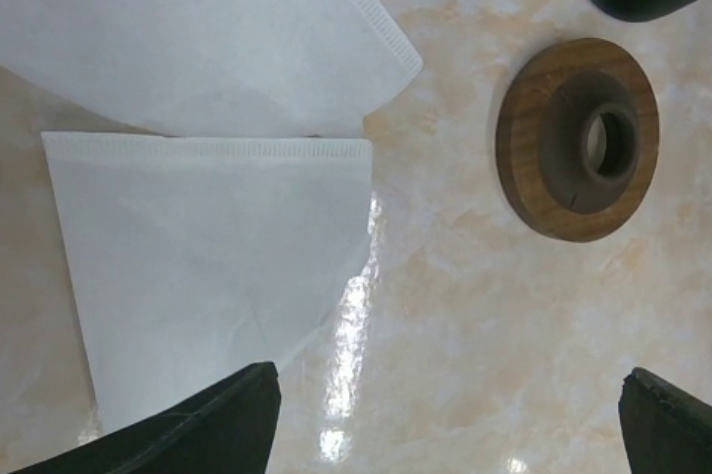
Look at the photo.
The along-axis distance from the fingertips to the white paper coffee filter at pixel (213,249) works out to 3.1 inches.
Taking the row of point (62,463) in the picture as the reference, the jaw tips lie above it.
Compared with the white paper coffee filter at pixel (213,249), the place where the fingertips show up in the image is lower.
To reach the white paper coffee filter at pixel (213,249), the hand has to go left.
